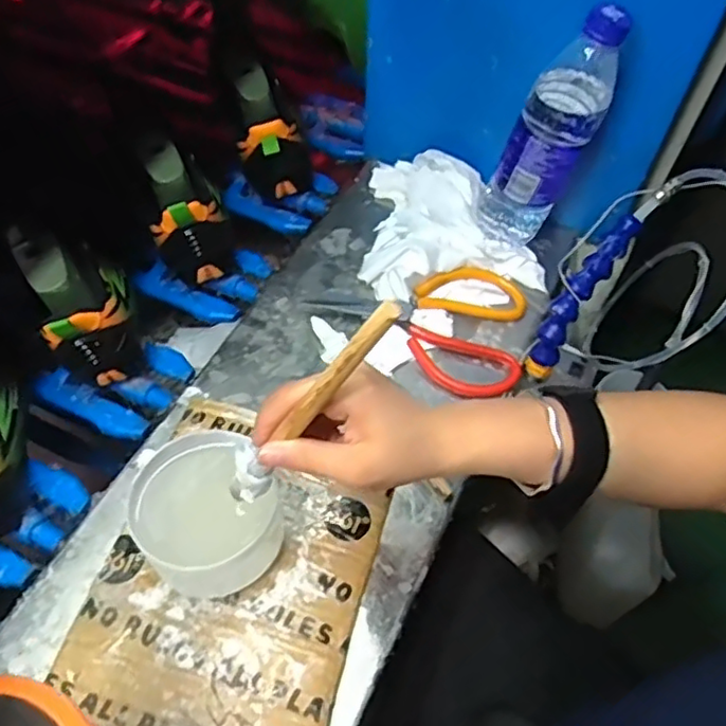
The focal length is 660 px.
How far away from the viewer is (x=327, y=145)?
81.9 centimetres

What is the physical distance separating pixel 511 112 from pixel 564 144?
0.063m

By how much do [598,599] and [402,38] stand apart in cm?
93.5

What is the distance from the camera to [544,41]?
558 mm

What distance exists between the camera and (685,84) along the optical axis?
1.772 ft

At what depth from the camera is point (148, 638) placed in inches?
17.15

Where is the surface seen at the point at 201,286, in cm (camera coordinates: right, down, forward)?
(-16.2, -7.7, 66.8)

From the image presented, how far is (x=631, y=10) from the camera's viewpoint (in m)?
0.501

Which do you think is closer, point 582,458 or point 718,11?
point 582,458

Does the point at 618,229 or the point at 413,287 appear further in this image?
the point at 413,287

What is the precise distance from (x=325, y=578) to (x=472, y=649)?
156 mm

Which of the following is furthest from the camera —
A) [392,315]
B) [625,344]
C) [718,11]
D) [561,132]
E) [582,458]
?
[625,344]

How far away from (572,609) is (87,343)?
95.5cm

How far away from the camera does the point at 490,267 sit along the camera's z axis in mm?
638

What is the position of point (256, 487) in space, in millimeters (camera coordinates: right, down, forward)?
(-63, 73, 392)

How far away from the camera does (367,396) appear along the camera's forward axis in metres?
0.348

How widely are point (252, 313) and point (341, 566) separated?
24.9 centimetres

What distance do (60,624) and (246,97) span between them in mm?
473

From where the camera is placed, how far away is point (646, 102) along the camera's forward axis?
55.9 cm

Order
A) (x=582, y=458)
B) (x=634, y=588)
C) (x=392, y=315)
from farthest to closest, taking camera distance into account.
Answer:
(x=634, y=588), (x=582, y=458), (x=392, y=315)

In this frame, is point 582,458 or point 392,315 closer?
point 392,315

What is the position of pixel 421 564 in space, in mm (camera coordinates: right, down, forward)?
(42, 146, 481)

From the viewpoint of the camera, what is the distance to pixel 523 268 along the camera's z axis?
2.119ft
